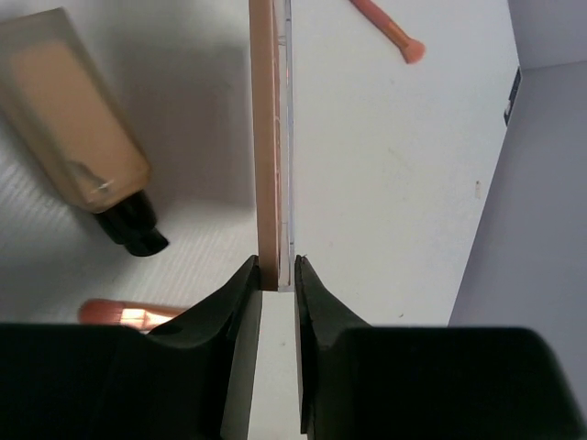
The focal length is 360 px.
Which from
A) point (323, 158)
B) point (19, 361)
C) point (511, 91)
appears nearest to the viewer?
point (19, 361)

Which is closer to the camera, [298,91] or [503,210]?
[298,91]

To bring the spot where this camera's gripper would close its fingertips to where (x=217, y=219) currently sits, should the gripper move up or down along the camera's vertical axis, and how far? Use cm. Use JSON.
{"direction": "up", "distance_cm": 2.0}

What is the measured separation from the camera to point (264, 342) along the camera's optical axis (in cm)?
26.2

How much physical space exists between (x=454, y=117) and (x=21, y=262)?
0.471 m

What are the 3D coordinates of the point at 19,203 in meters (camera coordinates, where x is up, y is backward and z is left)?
(0.009, -0.146, 0.112)

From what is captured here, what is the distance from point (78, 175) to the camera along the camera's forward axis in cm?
13.4

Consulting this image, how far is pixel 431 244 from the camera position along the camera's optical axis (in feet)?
1.504

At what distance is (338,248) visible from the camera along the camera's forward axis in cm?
31.3

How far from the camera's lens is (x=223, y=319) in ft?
0.275

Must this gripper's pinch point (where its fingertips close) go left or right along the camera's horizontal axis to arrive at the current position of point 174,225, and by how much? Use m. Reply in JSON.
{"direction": "left", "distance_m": 0.059}

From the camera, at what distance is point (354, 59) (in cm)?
29.3

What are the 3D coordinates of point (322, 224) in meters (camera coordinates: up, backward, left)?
(0.001, -0.291, -0.023)

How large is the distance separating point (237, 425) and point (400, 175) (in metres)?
0.333

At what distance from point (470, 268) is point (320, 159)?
0.425 meters

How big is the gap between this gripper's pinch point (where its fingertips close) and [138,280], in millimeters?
84

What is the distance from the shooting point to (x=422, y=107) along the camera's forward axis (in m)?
0.390

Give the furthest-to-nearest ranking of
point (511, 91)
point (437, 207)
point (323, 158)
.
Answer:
point (511, 91) > point (437, 207) > point (323, 158)

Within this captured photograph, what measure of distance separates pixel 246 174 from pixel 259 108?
118 mm

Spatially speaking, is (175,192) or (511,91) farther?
(511,91)

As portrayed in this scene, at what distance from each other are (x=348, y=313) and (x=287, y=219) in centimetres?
5.2

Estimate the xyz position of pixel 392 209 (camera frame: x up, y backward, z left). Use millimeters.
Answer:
(17, -371, -102)

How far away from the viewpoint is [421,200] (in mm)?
419

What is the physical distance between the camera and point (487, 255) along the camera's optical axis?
579mm

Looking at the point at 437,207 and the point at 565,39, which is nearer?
the point at 437,207

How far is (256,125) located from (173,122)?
9.4 cm

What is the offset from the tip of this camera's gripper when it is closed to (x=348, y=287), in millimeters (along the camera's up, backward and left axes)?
(-41, -183, -57)
